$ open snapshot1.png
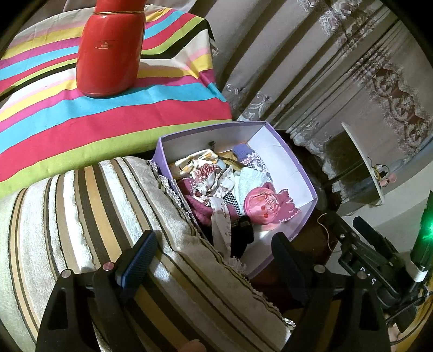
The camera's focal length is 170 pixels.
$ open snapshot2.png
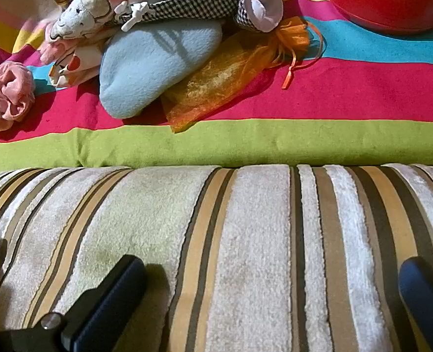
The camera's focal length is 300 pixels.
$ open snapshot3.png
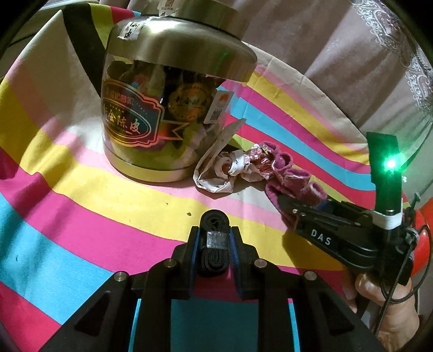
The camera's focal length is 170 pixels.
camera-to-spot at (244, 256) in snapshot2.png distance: 11.6cm
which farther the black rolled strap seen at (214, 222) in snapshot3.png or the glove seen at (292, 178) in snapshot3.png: The glove
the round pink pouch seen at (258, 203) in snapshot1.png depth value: 29.4cm
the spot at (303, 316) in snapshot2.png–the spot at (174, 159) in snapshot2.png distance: 16.3cm
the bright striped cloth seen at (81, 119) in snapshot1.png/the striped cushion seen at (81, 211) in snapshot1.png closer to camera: The striped cushion
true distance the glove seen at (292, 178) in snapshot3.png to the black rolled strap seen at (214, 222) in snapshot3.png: 10.7cm
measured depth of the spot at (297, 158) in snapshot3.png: 33.8cm
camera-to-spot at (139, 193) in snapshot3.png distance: 14.5cm
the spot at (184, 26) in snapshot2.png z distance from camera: 22.0cm
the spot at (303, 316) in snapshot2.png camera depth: 9.4cm
